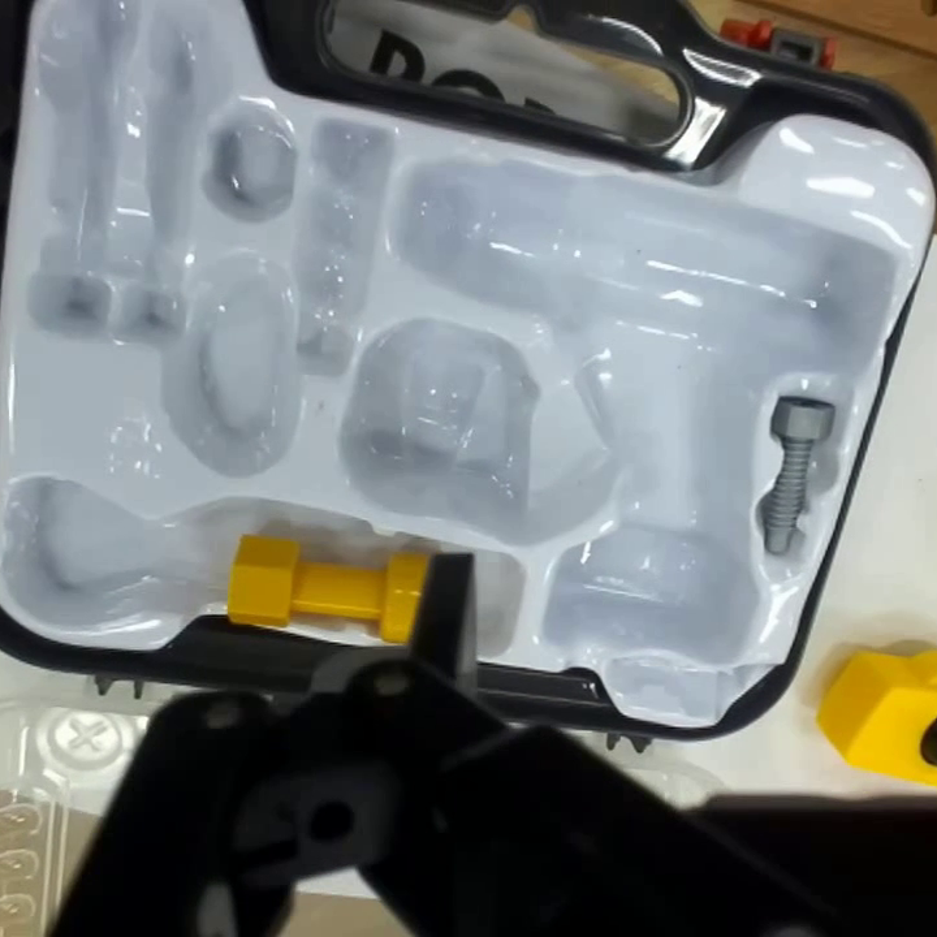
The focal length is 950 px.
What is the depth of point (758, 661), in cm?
33.5
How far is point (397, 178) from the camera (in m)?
0.28
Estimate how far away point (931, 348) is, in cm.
36.6
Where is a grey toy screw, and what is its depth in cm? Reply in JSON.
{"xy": [801, 424], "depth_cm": 31.2}
